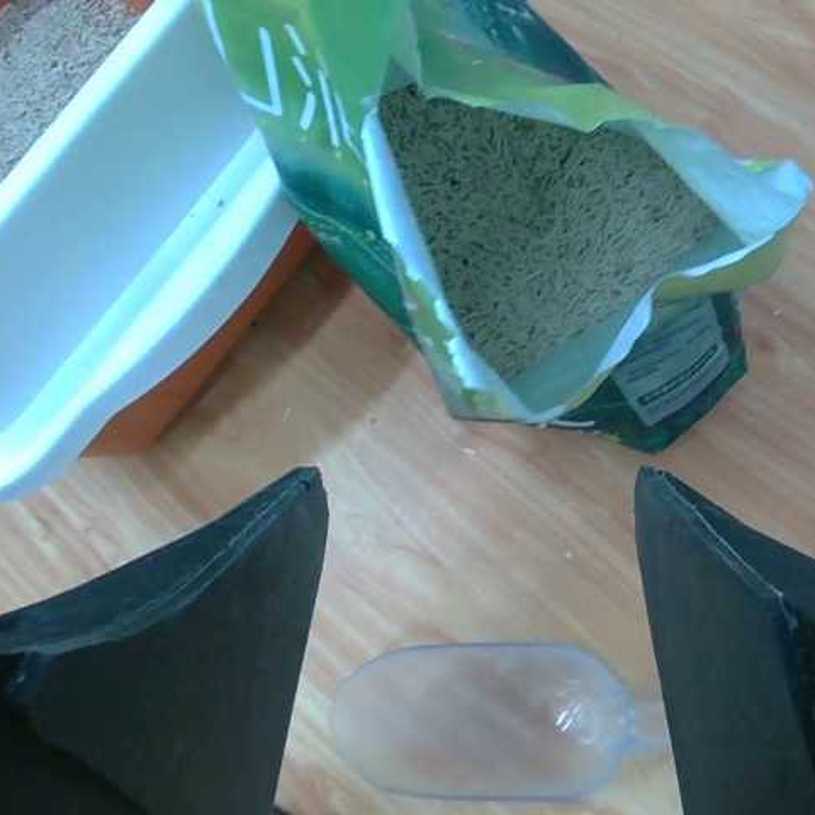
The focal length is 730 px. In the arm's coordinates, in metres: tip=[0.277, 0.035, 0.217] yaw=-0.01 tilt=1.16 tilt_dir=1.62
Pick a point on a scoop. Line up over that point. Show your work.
Scoop: pixel (483, 720)
Going straight down, the gripper lands at: (531, 559)
Offset right in the image ≈ -0.024 m
Offset up in the image ≈ -0.072 m
Image right, in the arm's axes = (cos(yaw), sin(yaw)) = (cos(-0.01), sin(-0.01)) = (1.000, -0.010)
Image up, in the arm's axes = (-sin(yaw), cos(yaw)) = (0.010, 1.000)
Move = offset right × image right + offset up × image up = -0.024 × (1.000, -0.010) + (-0.072) × (0.010, 1.000) = (-0.025, -0.072) m
Target = tip + move = (0.277, 0.035) + (-0.025, -0.072) = (0.252, -0.037) m
Length of the move = √((-0.025)² + (-0.072)²) = 0.076 m
Lined up to begin with (within 0.02 m)? 0.076 ≥ 0.02, so no
